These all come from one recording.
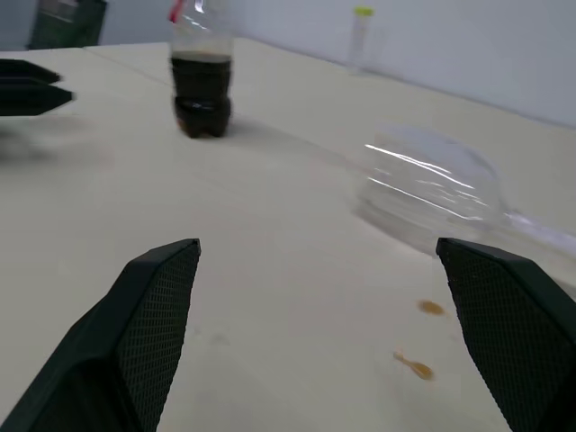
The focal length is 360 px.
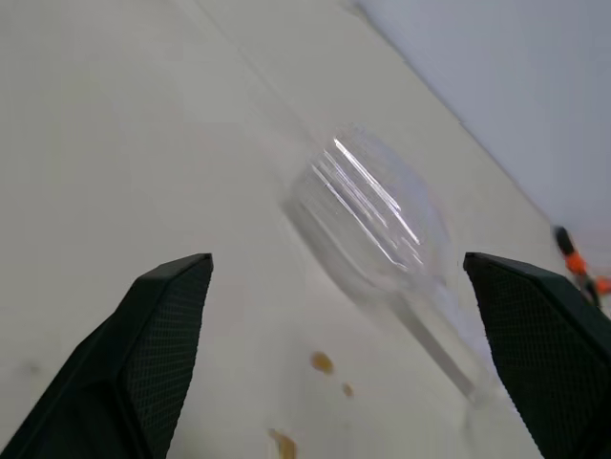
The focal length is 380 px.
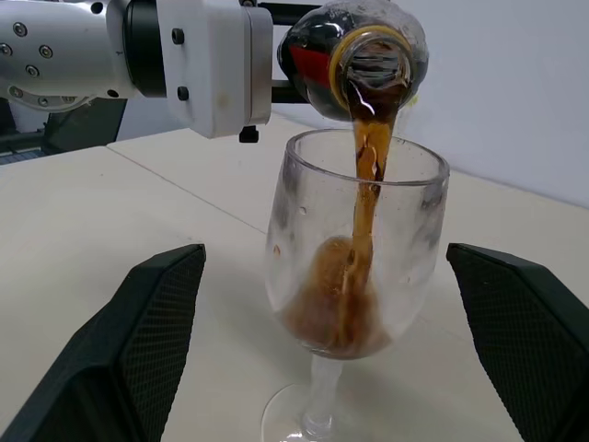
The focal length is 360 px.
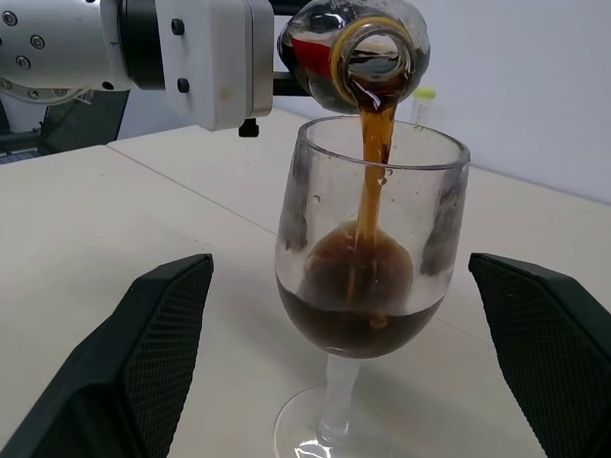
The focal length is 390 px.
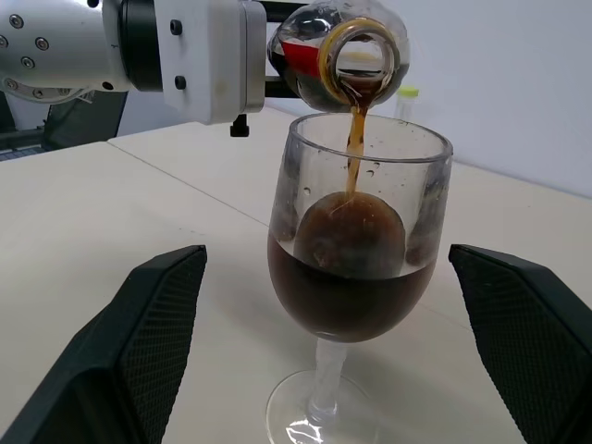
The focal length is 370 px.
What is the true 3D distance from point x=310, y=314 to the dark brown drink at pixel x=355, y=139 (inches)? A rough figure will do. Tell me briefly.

Looks like 3 inches.

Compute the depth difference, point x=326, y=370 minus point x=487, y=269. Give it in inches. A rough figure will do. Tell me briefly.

4 inches behind.

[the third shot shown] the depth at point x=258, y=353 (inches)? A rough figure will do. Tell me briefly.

Roughly 10 inches.

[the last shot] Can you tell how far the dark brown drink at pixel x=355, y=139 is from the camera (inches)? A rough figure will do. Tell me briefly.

Roughly 6 inches from the viewpoint.

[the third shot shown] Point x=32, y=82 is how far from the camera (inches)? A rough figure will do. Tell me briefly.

Around 7 inches.

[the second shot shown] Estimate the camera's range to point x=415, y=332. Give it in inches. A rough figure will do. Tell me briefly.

10 inches, roughly.

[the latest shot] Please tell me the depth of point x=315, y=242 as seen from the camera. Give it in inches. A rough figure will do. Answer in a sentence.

I'd estimate 5 inches.

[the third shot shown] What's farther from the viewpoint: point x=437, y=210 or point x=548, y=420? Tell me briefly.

Probably point x=437, y=210.

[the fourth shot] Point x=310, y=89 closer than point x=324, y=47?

no

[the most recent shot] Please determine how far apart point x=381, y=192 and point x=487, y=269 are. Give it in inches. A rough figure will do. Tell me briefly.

Roughly 2 inches.

